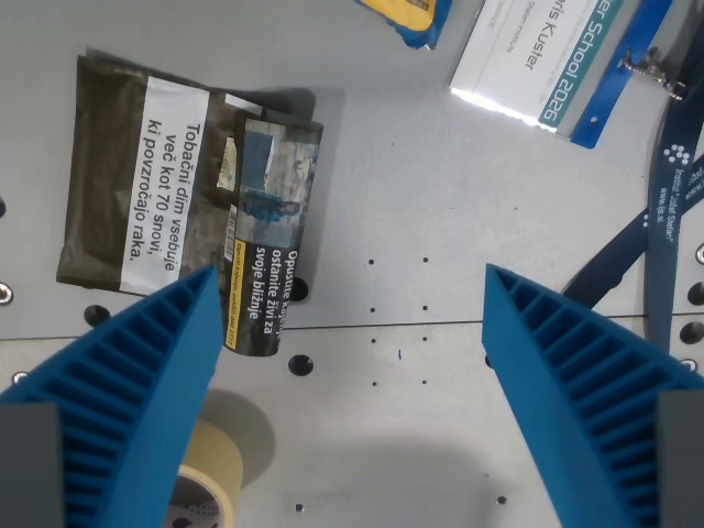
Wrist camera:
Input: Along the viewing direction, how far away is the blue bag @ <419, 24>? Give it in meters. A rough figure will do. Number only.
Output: 0.35
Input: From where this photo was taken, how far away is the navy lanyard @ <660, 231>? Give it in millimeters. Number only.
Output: 430
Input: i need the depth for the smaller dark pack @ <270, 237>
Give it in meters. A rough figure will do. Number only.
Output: 0.39
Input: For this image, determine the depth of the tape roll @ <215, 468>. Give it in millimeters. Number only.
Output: 450
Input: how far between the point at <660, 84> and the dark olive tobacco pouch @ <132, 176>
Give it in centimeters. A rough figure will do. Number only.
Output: 32
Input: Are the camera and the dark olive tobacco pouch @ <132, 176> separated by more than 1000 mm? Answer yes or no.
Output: no
